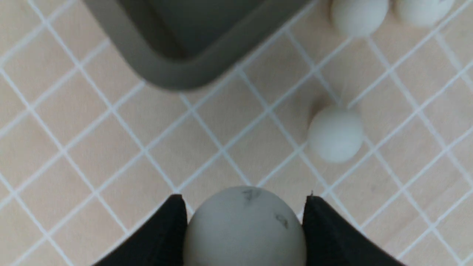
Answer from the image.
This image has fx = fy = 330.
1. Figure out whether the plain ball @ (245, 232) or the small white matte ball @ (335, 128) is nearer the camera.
plain ball
